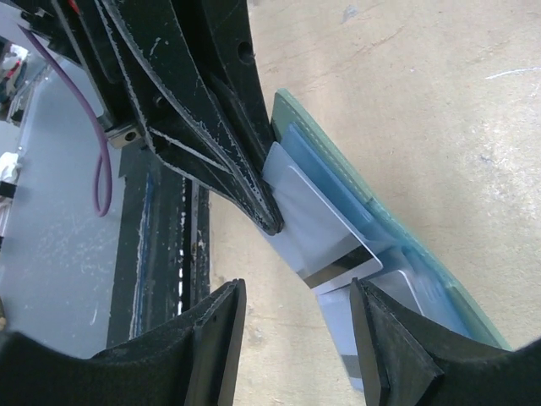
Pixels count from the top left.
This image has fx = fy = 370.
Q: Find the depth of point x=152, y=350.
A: Roughly 7.5 cm.
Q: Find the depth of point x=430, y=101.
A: Roughly 24.0 cm.
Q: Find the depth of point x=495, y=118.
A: Roughly 20.8 cm.
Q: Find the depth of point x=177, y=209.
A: Roughly 39.1 cm.
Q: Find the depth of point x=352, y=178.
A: Roughly 13.9 cm.
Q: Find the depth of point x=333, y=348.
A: Roughly 23.4 cm.
